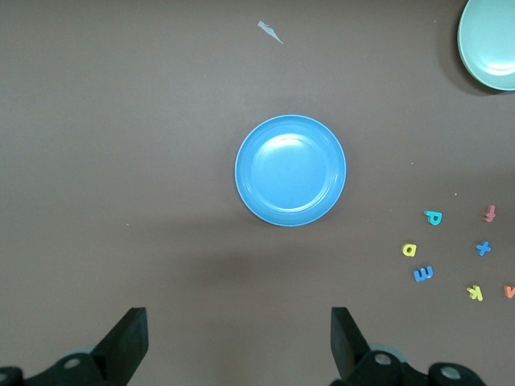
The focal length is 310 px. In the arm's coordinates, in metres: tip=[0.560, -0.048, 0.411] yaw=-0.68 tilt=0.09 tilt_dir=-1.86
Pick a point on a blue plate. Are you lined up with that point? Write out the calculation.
Blue plate: pixel (290, 170)
Where the gripper would land: (246, 194)
Error right in the picture ≈ 0.081 m
Error up in the picture ≈ 0.038 m
Picture right, in the arm's axes = (cos(yaw), sin(yaw)) = (cos(-0.68), sin(-0.68)) = (0.778, -0.629)
Picture up, in the arm's axes = (-sin(yaw), cos(yaw)) = (0.629, 0.778)
Move = error right * picture right + error up * picture up = 0.081 * (0.778, -0.629) + 0.038 * (0.629, 0.778) = (0.087, -0.021) m
Goal = tip + move = (0.560, -0.048) + (0.087, -0.021) = (0.647, -0.069) m
Length of the move = sqrt(0.087^2 + (-0.021)^2) = 0.089 m
Lined up (within 0.02 m)? 0.089 >= 0.02, so no
